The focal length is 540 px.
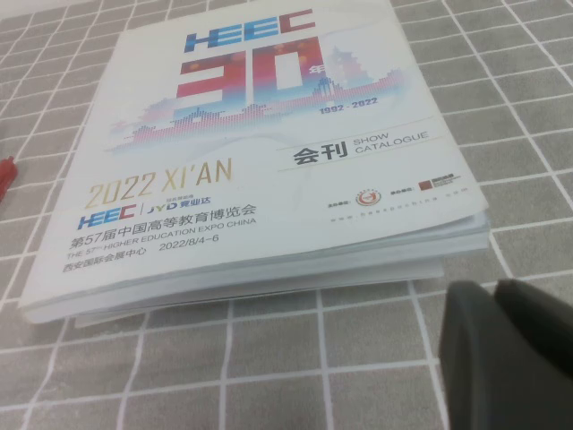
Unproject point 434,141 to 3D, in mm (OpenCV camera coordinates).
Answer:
(72, -37, 251)

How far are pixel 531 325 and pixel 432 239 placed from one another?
0.14 m

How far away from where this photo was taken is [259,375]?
0.24 metres

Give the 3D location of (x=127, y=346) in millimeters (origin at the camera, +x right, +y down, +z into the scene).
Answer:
(-74, 62, 267)

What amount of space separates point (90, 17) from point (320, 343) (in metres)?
0.50

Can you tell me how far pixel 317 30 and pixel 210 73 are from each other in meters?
0.08

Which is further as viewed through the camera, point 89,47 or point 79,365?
point 89,47

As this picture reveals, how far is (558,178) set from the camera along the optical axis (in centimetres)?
29.7

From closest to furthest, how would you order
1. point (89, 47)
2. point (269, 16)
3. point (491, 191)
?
point (491, 191) < point (269, 16) < point (89, 47)

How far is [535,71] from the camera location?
37.5cm

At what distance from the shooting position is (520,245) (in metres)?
0.27

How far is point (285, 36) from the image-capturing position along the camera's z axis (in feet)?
1.19

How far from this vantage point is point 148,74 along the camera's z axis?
1.183 ft

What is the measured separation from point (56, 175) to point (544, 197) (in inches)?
12.10

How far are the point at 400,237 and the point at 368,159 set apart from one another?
51 millimetres

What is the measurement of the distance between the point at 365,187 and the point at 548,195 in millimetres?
117

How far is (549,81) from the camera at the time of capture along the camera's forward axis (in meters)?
0.36

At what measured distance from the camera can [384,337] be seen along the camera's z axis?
0.24 m

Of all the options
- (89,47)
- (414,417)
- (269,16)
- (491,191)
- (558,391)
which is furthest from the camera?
(89,47)

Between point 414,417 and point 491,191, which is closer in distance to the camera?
point 414,417

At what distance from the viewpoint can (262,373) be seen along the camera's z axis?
24.3 centimetres

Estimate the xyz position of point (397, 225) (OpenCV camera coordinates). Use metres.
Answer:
(0.048, 0.002, 0.218)
